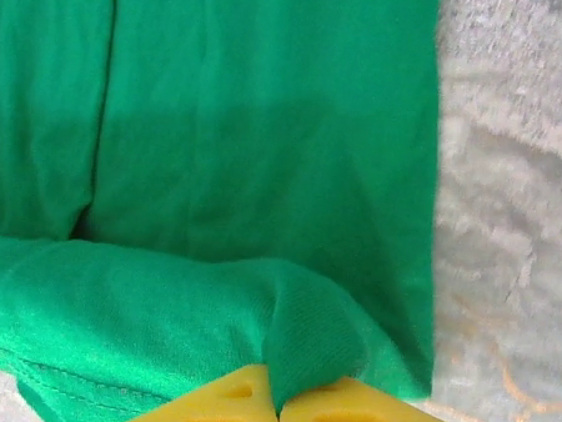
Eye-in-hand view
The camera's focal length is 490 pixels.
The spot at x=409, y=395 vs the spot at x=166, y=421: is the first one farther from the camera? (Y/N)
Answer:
Y
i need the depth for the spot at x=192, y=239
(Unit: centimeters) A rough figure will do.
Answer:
21
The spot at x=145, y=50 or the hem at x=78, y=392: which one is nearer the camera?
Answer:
hem at x=78, y=392
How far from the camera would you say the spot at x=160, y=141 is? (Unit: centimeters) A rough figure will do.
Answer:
22
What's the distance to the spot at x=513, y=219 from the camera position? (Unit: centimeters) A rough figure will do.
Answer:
15
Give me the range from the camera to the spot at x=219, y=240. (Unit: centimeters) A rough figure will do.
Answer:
20
